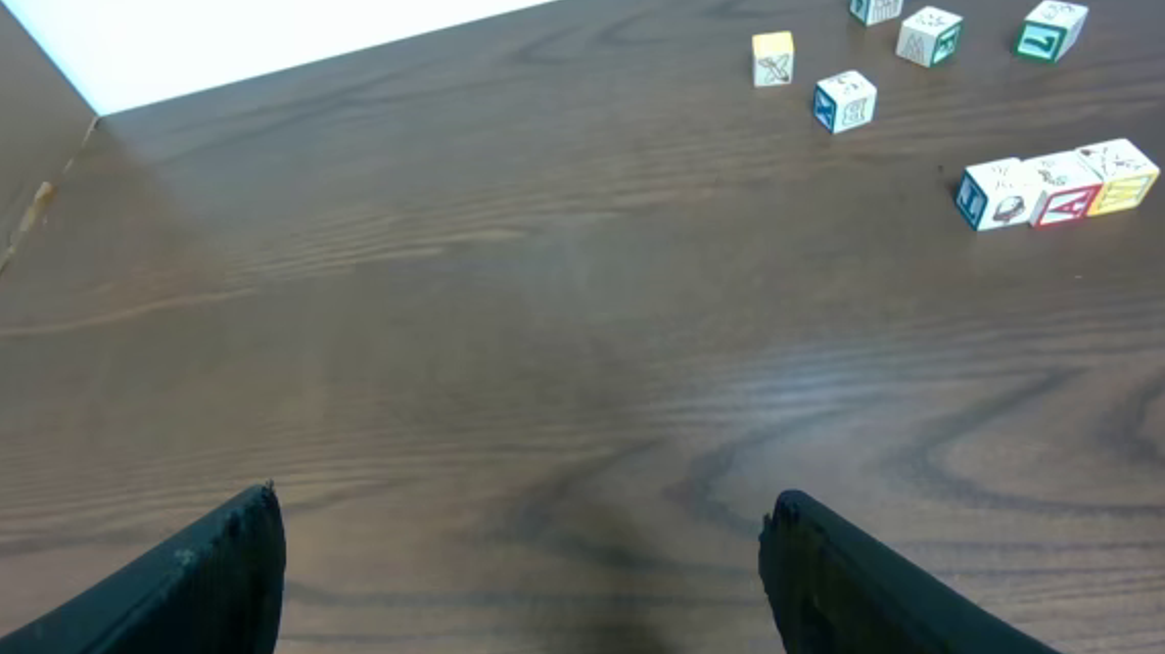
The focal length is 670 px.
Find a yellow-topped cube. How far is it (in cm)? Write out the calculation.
Location: (771, 45)
Edge pixels: (772, 34), (775, 85)
Apparent size = sqrt((775 - 772)^2 + (85 - 34)^2) = 51 px
Actual size ≈ 4.0 cm
Depth = focal length * actual size / apparent size = 670 * 4.0 / 51 = 52.5 cm
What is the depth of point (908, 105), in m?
0.491
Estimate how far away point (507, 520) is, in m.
0.362
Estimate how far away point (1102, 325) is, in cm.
35.2
